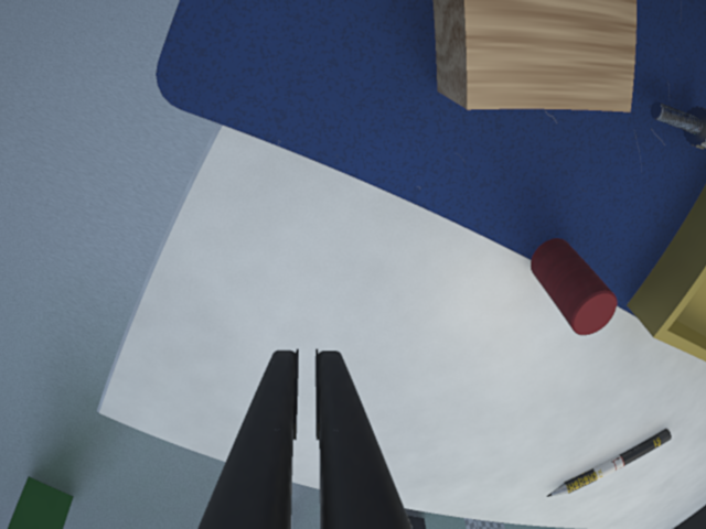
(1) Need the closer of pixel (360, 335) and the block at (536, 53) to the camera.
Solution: block at (536, 53)
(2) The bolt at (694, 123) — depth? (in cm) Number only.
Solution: 14.7
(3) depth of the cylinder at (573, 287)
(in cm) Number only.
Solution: 16.0
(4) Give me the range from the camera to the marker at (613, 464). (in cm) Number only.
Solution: 31.3
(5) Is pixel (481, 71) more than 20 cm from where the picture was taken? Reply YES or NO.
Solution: NO.
